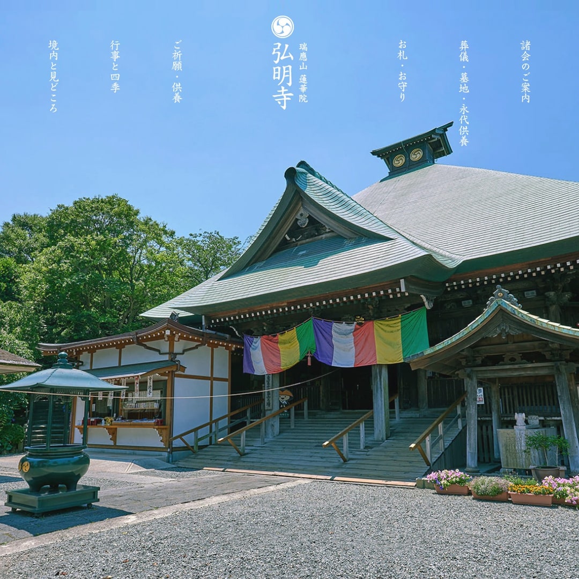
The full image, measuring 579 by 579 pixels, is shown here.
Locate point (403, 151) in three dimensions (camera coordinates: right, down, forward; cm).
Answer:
(571, -692, 2381)

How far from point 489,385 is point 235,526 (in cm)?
742

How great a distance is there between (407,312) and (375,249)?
6.46 ft

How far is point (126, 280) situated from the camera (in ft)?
88.5

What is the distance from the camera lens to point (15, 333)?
21.8 metres

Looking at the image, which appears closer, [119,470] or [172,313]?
[119,470]

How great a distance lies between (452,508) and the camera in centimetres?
687

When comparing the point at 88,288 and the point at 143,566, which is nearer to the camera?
the point at 143,566

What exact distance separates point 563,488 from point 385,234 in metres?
8.10

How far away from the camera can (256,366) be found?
1444 cm

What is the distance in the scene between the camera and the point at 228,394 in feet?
53.1

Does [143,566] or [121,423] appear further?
[121,423]

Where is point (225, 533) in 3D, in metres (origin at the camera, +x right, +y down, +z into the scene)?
(-0.76, 2.89, 5.63)

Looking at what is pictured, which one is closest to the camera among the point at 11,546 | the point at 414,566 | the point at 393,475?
the point at 414,566

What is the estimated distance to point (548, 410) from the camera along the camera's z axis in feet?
33.6

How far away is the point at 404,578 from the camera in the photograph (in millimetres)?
4141

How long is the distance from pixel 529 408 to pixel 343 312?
529 centimetres

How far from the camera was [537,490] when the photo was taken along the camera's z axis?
704cm

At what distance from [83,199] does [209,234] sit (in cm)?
970

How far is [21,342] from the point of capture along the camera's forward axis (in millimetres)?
19828

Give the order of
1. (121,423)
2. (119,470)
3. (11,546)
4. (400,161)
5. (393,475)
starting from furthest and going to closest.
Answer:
1. (400,161)
2. (121,423)
3. (119,470)
4. (393,475)
5. (11,546)

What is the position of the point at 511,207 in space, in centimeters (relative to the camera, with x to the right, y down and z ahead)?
(658, -244, 1410)

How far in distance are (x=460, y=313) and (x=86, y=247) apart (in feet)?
63.0
